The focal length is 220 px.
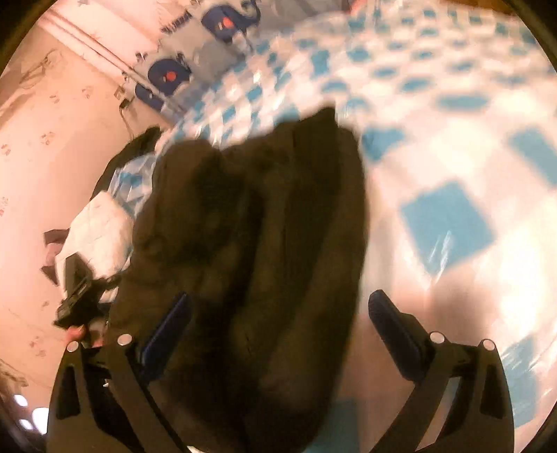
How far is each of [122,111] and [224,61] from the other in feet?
2.518

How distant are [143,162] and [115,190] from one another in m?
0.165

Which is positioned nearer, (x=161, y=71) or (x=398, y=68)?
(x=398, y=68)

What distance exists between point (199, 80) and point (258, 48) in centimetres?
35.6

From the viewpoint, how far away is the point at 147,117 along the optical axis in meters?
1.065

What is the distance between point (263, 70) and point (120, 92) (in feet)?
3.384

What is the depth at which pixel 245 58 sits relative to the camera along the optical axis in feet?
2.370

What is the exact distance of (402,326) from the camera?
0.071 meters

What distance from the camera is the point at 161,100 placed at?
85.6cm

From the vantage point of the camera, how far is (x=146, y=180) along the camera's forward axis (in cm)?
75.8

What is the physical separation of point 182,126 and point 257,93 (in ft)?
1.271

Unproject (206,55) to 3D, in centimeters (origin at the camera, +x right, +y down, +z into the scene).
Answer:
(-33.5, -80.5, 73.3)

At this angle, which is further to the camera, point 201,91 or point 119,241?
point 201,91

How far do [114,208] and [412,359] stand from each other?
0.885 m

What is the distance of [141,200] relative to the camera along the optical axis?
744mm

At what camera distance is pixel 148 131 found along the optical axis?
2.774ft

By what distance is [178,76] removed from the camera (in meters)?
0.811

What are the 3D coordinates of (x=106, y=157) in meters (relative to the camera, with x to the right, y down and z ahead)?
(-1.145, -0.471, 1.043)

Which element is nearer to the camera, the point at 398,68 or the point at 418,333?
the point at 418,333

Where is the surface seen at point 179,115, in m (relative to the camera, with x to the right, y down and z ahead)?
(-0.520, -0.590, 0.943)

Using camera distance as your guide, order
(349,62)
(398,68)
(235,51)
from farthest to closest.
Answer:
(235,51)
(349,62)
(398,68)

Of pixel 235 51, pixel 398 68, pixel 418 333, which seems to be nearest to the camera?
pixel 418 333

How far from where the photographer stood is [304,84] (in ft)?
1.412
